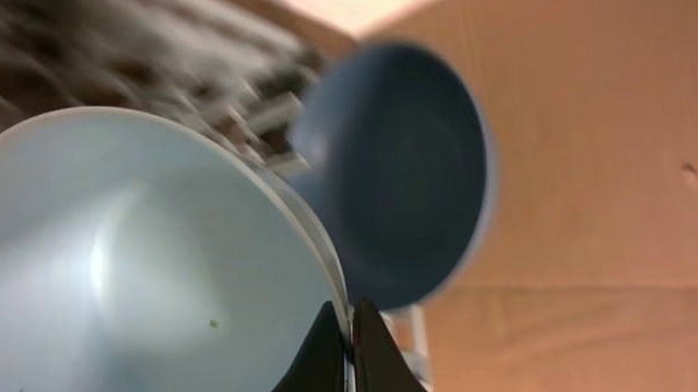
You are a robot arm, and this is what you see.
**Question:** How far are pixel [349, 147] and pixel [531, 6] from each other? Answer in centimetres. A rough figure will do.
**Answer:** 31 centimetres

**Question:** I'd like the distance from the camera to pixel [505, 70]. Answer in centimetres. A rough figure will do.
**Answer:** 48 centimetres

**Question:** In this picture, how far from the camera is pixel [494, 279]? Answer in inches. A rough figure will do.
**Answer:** 20 inches

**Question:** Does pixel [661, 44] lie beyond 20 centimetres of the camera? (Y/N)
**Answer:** Y

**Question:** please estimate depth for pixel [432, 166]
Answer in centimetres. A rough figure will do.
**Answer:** 30 centimetres

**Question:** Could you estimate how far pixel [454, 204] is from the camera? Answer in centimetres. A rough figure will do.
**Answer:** 28 centimetres

